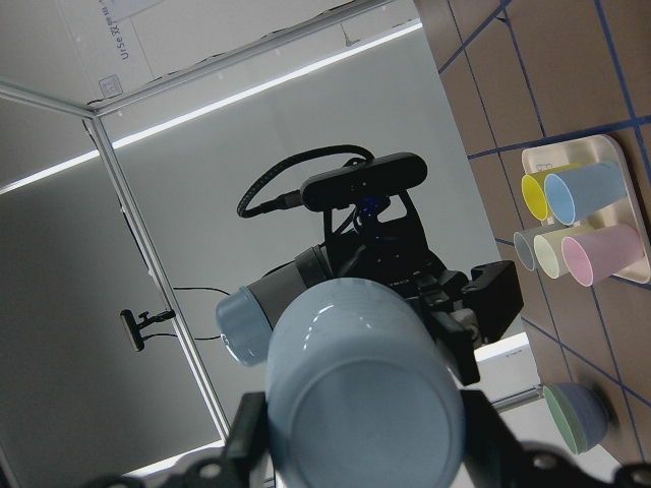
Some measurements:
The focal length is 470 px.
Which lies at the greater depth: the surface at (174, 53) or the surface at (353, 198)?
surface at (174, 53)
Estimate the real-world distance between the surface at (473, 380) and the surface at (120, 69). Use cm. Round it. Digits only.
253
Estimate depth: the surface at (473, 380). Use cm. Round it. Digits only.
17
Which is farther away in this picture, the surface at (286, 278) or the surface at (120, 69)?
surface at (120, 69)
